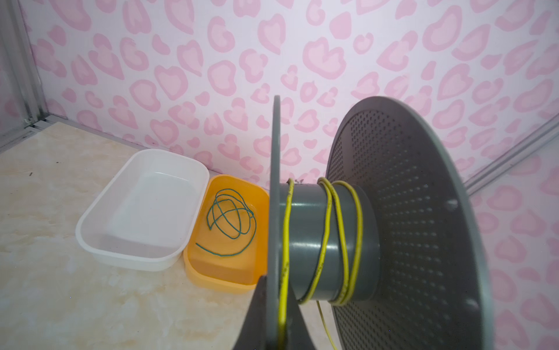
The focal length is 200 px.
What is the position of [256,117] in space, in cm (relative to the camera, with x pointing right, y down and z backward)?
(-4.0, -14.0, -50.9)

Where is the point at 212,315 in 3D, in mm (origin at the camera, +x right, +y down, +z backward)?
(-105, 231, -346)

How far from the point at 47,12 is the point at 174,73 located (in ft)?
0.791

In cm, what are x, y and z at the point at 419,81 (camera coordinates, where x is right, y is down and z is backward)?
(34.5, -20.5, -45.7)

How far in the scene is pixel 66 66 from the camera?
0.439 metres

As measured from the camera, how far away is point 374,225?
0.388 ft

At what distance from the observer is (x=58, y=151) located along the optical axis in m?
0.426

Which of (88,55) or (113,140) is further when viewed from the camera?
(113,140)

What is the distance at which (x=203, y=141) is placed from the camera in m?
0.549

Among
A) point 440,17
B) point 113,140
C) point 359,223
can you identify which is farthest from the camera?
point 113,140

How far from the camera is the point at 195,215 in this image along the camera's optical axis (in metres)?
0.380

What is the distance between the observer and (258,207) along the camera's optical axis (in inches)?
20.78

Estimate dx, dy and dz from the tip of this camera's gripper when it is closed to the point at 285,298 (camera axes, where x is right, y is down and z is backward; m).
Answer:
(0.006, -0.008, 0.020)

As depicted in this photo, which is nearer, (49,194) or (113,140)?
(49,194)

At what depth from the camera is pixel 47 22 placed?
0.392 meters

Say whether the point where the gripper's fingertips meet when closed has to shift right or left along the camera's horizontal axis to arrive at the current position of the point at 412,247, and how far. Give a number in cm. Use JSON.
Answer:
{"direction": "right", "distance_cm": 6.6}

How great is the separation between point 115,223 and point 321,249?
424mm

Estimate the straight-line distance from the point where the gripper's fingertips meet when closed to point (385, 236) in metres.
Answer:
0.069

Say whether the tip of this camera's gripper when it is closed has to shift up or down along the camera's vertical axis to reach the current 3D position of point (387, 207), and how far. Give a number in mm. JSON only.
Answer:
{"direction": "up", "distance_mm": 34}

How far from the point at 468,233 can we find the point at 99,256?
0.405 m

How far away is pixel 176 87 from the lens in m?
0.465

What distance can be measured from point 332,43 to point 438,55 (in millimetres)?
236

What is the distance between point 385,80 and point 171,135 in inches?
21.94

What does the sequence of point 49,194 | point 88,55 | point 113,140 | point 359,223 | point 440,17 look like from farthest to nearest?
point 113,140
point 88,55
point 440,17
point 49,194
point 359,223

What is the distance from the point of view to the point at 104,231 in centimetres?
35.7

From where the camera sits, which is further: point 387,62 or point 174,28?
point 387,62

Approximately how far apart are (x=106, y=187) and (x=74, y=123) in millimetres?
305
